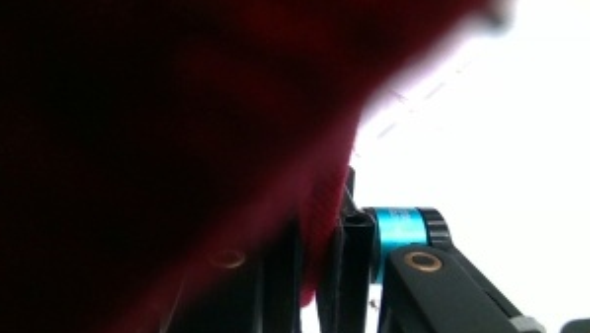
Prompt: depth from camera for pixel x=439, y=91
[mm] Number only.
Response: 350

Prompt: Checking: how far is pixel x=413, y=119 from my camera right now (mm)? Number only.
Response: 332

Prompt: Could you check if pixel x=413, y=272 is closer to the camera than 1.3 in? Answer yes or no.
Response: no

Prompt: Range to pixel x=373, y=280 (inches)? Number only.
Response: 3.5

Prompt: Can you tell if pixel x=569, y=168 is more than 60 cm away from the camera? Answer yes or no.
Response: no

